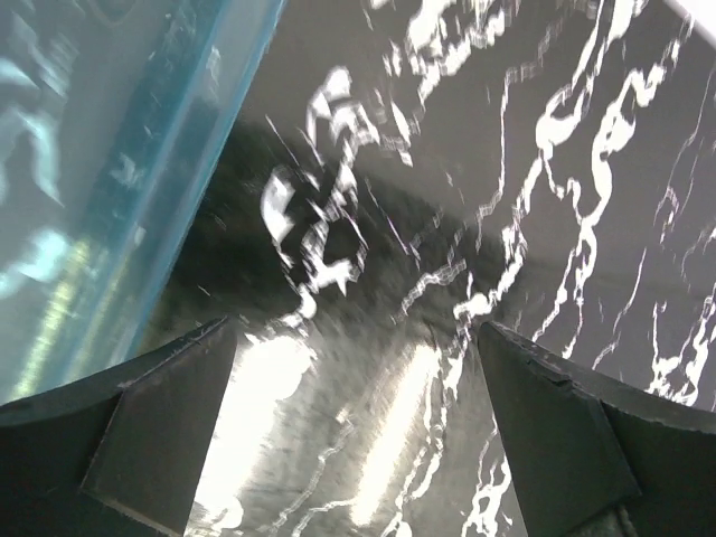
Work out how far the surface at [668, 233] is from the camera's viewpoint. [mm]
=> about 270 mm
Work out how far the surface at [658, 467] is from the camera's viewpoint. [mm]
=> about 57 mm
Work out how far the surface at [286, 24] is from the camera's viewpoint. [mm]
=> about 177 mm
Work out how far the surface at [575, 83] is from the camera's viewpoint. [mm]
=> about 229 mm
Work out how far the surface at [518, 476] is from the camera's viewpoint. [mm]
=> about 107 mm
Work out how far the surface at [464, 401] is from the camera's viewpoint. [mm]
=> about 239 mm
